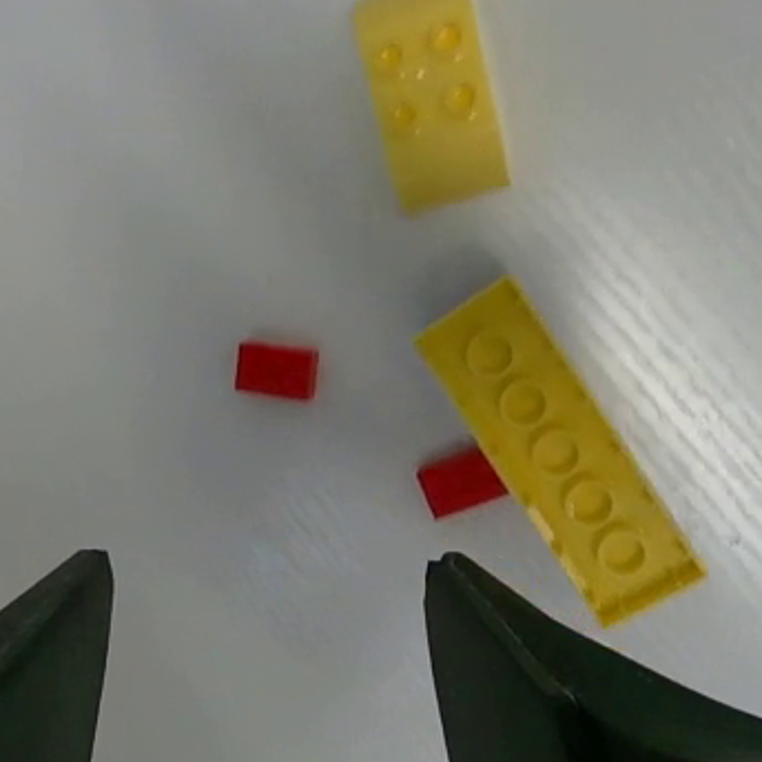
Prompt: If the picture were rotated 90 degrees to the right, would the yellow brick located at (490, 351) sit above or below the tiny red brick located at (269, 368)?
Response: below

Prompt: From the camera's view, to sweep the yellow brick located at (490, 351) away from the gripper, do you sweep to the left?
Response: no

